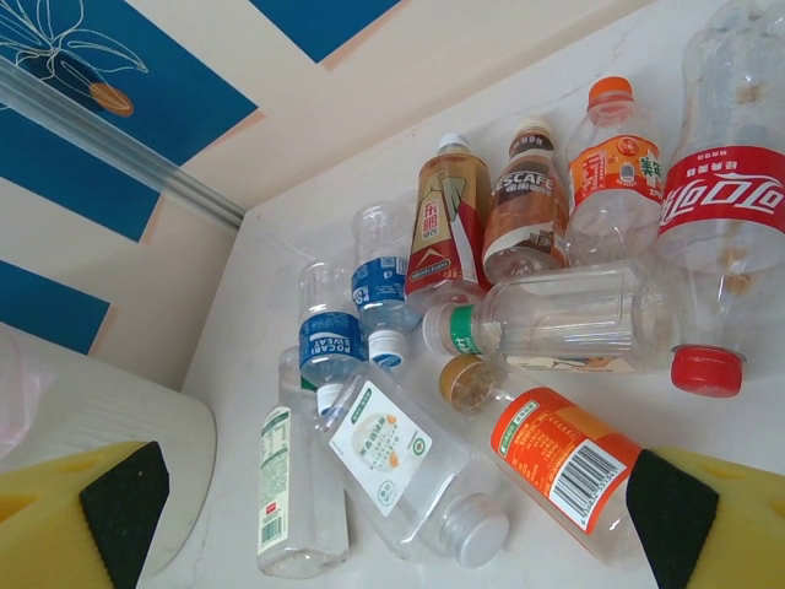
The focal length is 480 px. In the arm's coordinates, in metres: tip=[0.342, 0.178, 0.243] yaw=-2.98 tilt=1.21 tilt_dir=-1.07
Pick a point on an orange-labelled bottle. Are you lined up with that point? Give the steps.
Orange-labelled bottle: pixel (558, 455)
Going straight down, the gripper lands at: (701, 566)
Error right in the picture ≈ -0.037 m
Error up in the picture ≈ 0.048 m
Picture right, in the arm's axes = (cos(yaw), sin(yaw)) = (cos(-2.98), sin(-2.98)) = (-0.987, -0.161)
Picture up, in the arm's axes = (-sin(yaw), cos(yaw)) = (0.161, -0.987)
Move = error right * picture right + error up * picture up = -0.037 * (-0.987, -0.161) + 0.048 * (0.161, -0.987) = (0.044, -0.041) m
Goal = tip + move = (0.342, 0.178) + (0.044, -0.041) = (0.386, 0.137) m
Distance to move = sqrt(0.044^2 + (-0.041)^2) = 0.060 m
Lined up (within 0.02 m)? 0.060 >= 0.02, so no
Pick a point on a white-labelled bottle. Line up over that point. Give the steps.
White-labelled bottle: pixel (393, 450)
Going straight down, the gripper lands at: (701, 566)
Error right in the picture ≈ -0.158 m
Error up in the picture ≈ 0.075 m
Picture right, in the arm's axes = (cos(yaw), sin(yaw)) = (cos(-2.98), sin(-2.98)) = (-0.987, -0.161)
Picture up, in the arm's axes = (-sin(yaw), cos(yaw)) = (0.161, -0.987)
Move = error right * picture right + error up * picture up = -0.158 * (-0.987, -0.161) + 0.075 * (0.161, -0.987) = (0.168, -0.049) m
Goal = tip + move = (0.342, 0.178) + (0.168, -0.049) = (0.510, 0.129) m
Distance to move = sqrt(0.168^2 + (-0.049)^2) = 0.175 m
Lined up before moving (within 0.02 m)? 0.175 >= 0.02, so no
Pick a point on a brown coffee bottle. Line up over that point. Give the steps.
Brown coffee bottle: pixel (528, 214)
Going straight down, the gripper lands at: (701, 566)
Error right in the picture ≈ -0.027 m
Error up in the picture ≈ 0.210 m
Picture right, in the arm's axes = (cos(yaw), sin(yaw)) = (cos(-2.98), sin(-2.98)) = (-0.987, -0.161)
Picture up, in the arm's axes = (-sin(yaw), cos(yaw)) = (0.161, -0.987)
Move = error right * picture right + error up * picture up = -0.027 * (-0.987, -0.161) + 0.210 * (0.161, -0.987) = (0.060, -0.203) m
Goal = tip + move = (0.342, 0.178) + (0.060, -0.203) = (0.402, -0.025) m
Distance to move = sqrt(0.060^2 + (-0.203)^2) = 0.212 m
Lined up before moving (within 0.02 m)? 0.212 >= 0.02, so no
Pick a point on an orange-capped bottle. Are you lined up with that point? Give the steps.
Orange-capped bottle: pixel (613, 158)
Going straight down, the gripper lands at: (701, 566)
Error right in the picture ≈ 0.035 m (as if seen from straight overhead; perspective puts the point's pixel left of the landing spot)
Error up in the picture ≈ 0.221 m
Picture right, in the arm's axes = (cos(yaw), sin(yaw)) = (cos(-2.98), sin(-2.98)) = (-0.987, -0.161)
Picture up, in the arm's axes = (-sin(yaw), cos(yaw)) = (0.161, -0.987)
Move = error right * picture right + error up * picture up = 0.035 * (-0.987, -0.161) + 0.221 * (0.161, -0.987) = (0.001, -0.224) m
Goal = tip + move = (0.342, 0.178) + (0.001, -0.224) = (0.343, -0.046) m
Distance to move = sqrt(0.001^2 + (-0.224)^2) = 0.224 m
Lined up (within 0.02 m)? 0.224 >= 0.02, so no
